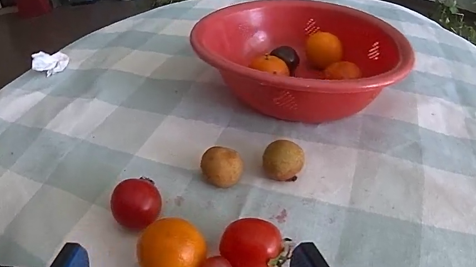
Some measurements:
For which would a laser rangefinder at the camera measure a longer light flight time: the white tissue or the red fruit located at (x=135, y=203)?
the white tissue
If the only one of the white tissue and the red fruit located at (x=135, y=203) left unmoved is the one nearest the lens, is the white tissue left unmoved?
no
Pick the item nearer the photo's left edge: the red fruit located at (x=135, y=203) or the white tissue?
the white tissue
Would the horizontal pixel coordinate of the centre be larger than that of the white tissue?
yes
